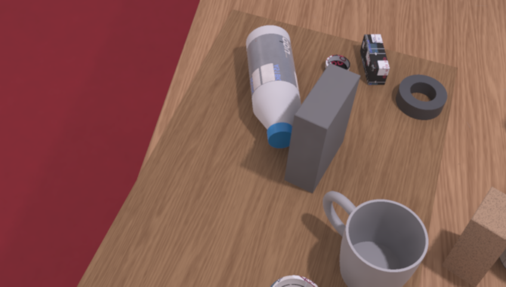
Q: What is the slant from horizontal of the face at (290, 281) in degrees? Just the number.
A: 77
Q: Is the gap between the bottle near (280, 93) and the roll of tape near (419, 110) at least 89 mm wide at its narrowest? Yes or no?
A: yes
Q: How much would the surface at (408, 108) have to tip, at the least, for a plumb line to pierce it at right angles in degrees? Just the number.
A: 90
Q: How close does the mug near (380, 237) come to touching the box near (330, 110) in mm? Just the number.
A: 30
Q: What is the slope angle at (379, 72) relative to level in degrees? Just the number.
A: 90
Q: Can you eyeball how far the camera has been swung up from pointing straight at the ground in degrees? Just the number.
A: 38
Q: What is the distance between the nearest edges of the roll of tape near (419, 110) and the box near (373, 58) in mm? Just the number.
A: 19
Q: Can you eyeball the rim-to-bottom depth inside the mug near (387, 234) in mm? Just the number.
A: 68
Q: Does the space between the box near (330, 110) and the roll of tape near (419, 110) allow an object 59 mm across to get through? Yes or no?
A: yes
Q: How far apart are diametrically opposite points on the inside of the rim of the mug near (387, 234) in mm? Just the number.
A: 71
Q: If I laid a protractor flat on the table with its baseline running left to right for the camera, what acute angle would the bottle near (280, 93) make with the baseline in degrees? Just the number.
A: 85
